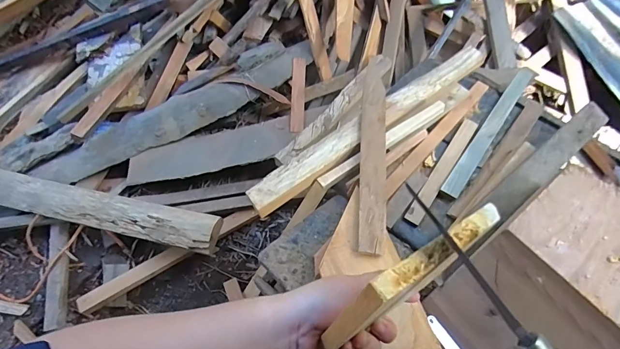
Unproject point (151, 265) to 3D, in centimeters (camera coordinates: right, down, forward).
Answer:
(-53.1, 30.5, 126.7)

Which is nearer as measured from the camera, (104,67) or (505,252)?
(505,252)

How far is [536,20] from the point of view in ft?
5.073

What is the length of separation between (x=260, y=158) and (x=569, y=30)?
1.287 m

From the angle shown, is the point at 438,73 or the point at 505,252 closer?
the point at 505,252

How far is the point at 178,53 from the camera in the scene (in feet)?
4.957

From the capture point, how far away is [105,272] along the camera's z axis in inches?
49.60

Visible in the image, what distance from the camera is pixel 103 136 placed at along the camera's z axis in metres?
1.407

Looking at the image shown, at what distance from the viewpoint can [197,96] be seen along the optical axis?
143.6 centimetres

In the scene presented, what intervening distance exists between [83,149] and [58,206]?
0.237m

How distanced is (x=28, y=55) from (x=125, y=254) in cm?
97.0

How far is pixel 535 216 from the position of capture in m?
0.556

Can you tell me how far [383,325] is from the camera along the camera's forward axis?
32.5cm

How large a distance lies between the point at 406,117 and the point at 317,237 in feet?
1.035

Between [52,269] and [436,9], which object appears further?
[436,9]

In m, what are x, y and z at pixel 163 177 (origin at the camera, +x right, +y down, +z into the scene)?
(-0.517, 0.009, 1.338)

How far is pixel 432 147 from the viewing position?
78.7cm

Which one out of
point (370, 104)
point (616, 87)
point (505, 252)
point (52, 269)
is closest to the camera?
point (505, 252)

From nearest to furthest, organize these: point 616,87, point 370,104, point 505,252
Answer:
1. point 505,252
2. point 370,104
3. point 616,87

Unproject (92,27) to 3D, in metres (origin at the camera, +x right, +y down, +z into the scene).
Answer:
(-0.879, -0.595, 1.531)

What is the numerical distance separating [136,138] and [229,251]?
0.534 metres

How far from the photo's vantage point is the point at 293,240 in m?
0.727

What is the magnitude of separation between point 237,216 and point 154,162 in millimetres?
361
